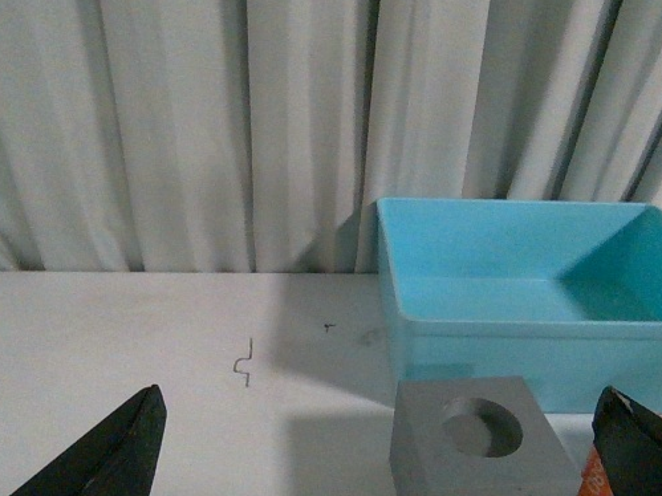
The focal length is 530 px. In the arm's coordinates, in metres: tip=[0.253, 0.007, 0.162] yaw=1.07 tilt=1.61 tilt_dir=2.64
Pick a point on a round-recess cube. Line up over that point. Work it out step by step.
Round-recess cube: at (479, 487)
Spot straight below the gripper: below the image
Offset right in the image ≈ 0.085 m
Offset up in the image ≈ 0.124 m
Image right, in the arm's axes = (cos(yaw), sin(yaw)) = (cos(1.07), sin(1.07)) = (0.480, 0.877)
Image up, in the arm's axes = (-sin(yaw), cos(yaw)) = (-0.877, 0.480)
Move = offset right * image right + offset up * image up = 0.085 * (0.480, 0.877) + 0.124 * (-0.877, 0.480) = (-0.068, 0.134) m
Goal = tip + move = (0.253, 0.007) + (-0.068, 0.134) = (0.185, 0.141) m
Distance to move = sqrt((-0.068)^2 + 0.134^2) = 0.150 m
Lined up to begin with (within 0.02 m)? 0.150 >= 0.02, so no
